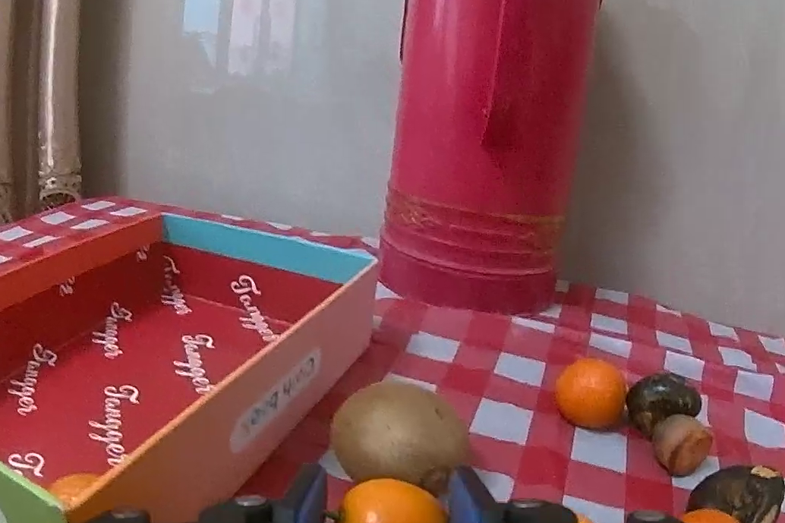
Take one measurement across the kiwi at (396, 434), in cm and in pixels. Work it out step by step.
Actual span ~ 5.8 cm
Opposite edges: (332, 425), (469, 445)
Span in pixels = sqrt((469 - 332)**2 + (445 - 425)**2) = 138 px
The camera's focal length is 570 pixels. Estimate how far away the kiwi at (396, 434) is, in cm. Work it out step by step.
Distance from the camera = focal length * actual span / span in pixels = 570 * 5.8 / 138 = 24.0 cm
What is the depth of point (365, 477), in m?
0.225
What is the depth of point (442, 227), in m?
0.404
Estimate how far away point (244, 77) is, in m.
0.577
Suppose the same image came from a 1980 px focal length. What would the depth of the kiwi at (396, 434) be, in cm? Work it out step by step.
Distance from the camera = focal length * actual span / span in pixels = 1980 * 5.8 / 138 = 83.2 cm
